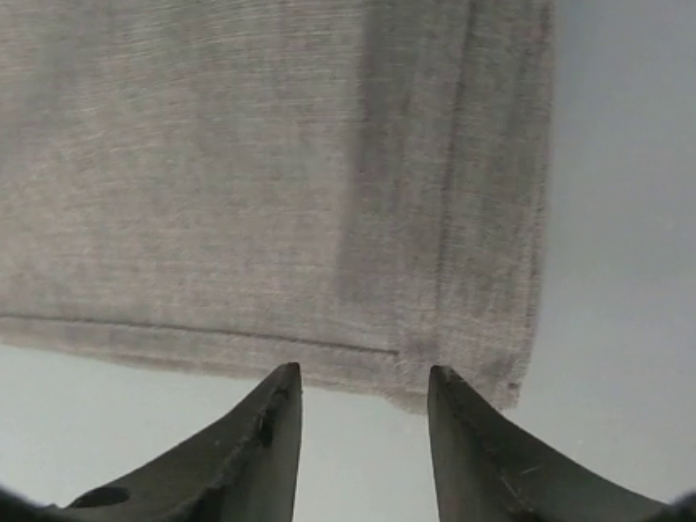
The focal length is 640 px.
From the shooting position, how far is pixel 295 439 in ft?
0.450

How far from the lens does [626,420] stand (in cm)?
19.4

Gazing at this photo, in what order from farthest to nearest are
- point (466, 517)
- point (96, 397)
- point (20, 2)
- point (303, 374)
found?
point (96, 397) → point (303, 374) → point (20, 2) → point (466, 517)

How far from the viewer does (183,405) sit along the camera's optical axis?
0.245 m

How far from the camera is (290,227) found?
0.190 m

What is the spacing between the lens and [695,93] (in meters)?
0.149

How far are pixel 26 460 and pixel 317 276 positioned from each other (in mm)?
186

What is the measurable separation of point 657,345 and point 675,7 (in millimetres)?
88

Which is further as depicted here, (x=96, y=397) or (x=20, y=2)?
(x=96, y=397)

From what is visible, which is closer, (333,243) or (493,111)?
(493,111)

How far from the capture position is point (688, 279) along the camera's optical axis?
0.552ft

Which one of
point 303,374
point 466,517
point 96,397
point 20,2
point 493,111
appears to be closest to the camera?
point 466,517

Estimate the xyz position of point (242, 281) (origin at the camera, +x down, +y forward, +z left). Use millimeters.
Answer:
(6, 205, 33)

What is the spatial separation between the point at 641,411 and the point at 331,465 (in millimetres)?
111

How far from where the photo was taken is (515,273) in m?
0.176

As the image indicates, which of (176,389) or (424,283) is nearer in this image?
(424,283)

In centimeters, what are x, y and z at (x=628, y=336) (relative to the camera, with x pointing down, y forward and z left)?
(2.1, 18.1, -8.0)

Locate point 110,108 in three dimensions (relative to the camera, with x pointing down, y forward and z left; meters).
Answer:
(-0.043, 0.189, 0.067)

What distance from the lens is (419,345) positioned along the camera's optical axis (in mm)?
194

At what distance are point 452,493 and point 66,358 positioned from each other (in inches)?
7.43

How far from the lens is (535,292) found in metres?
0.181

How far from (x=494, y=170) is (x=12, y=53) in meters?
0.138
